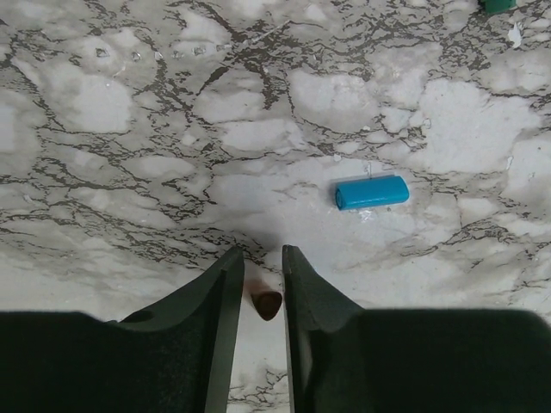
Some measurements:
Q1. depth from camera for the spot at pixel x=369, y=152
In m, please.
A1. 0.150 m

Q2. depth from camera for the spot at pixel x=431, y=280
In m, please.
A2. 0.184 m

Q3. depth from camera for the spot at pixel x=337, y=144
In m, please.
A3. 0.147 m

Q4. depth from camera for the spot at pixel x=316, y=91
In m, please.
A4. 0.137 m

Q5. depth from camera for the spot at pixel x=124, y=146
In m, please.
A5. 0.131 m

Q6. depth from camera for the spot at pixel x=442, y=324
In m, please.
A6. 0.033 m

